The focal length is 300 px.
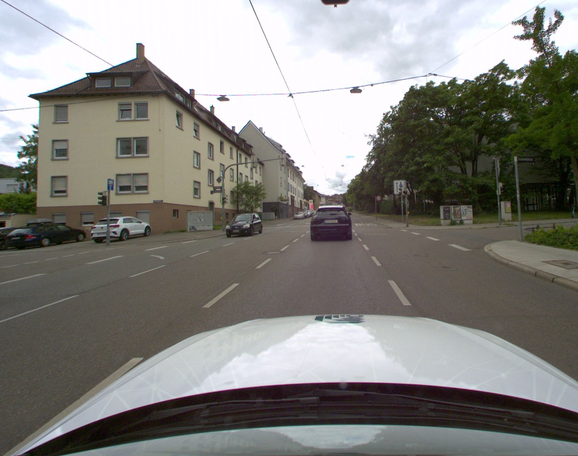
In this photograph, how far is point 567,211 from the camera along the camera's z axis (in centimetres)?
2925

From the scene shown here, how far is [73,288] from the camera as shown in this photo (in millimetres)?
7433

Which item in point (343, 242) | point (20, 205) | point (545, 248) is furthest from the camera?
point (20, 205)

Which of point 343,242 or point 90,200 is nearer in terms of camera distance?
point 343,242

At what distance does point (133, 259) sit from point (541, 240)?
44.7 feet

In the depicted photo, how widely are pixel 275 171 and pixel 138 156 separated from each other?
31.6m

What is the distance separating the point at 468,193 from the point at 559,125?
18.3 meters

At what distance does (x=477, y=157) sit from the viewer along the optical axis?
28.2m

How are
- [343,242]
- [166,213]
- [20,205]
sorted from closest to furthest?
[343,242] < [166,213] < [20,205]

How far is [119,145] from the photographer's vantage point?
1029 inches

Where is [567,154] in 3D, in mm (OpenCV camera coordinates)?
(9532, -2444, 8656)

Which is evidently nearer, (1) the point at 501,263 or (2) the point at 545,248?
(1) the point at 501,263

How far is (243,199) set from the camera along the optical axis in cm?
4189

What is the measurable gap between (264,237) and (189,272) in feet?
30.3

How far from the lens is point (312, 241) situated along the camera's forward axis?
1362 cm

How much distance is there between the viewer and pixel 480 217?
24.9 meters

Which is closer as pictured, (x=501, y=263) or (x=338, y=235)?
(x=501, y=263)

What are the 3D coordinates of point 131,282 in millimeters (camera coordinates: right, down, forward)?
(-3516, 1185, 7639)

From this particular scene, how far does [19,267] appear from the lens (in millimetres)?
11590

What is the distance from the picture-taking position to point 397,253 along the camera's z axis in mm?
9183

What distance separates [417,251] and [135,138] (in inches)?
947

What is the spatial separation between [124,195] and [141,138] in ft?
15.2

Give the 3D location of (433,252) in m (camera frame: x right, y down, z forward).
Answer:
(4.51, 0.77, 8.75)
